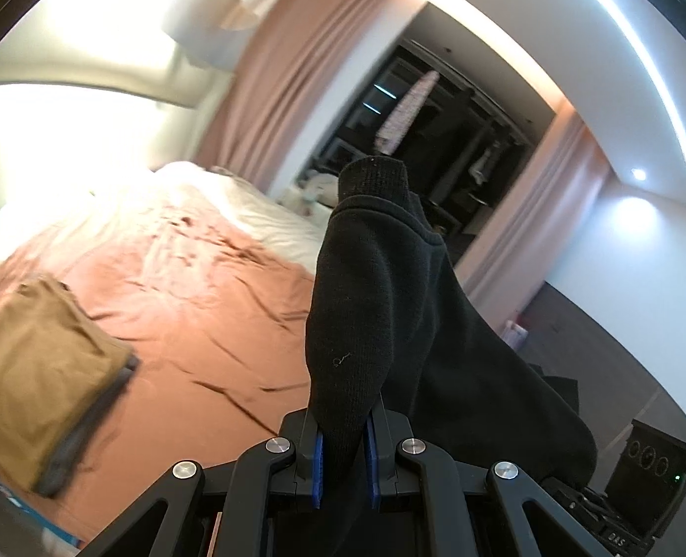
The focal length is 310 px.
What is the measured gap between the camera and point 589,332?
147.5 centimetres

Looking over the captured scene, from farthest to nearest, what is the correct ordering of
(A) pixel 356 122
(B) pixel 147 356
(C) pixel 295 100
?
(A) pixel 356 122
(C) pixel 295 100
(B) pixel 147 356

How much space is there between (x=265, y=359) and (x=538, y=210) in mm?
1937

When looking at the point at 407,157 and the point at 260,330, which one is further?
the point at 407,157

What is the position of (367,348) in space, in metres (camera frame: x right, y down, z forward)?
(0.008, 0.023, 0.098)

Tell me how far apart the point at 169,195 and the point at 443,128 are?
1790mm

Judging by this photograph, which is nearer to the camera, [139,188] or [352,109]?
[139,188]

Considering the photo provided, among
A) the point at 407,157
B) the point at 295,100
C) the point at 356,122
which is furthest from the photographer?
the point at 356,122

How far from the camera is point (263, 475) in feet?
0.203

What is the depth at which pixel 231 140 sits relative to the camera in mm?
1504

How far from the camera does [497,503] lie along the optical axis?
50mm

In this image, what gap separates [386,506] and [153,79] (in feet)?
4.256

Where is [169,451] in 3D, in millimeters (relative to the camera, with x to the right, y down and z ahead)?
(-266, 257, 350)

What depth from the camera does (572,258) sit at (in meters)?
1.852

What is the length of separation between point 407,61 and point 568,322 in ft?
8.204

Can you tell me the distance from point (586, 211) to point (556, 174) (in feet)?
1.649

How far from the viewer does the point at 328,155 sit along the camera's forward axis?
8.209 ft

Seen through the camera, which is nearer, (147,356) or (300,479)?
(300,479)

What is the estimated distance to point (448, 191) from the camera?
6.719 feet

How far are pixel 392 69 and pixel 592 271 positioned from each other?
2.335 meters

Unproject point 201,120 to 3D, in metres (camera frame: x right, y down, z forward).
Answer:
(-0.773, -0.888, 1.380)

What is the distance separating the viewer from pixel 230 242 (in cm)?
100.4

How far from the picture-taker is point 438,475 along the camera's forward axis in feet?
0.200
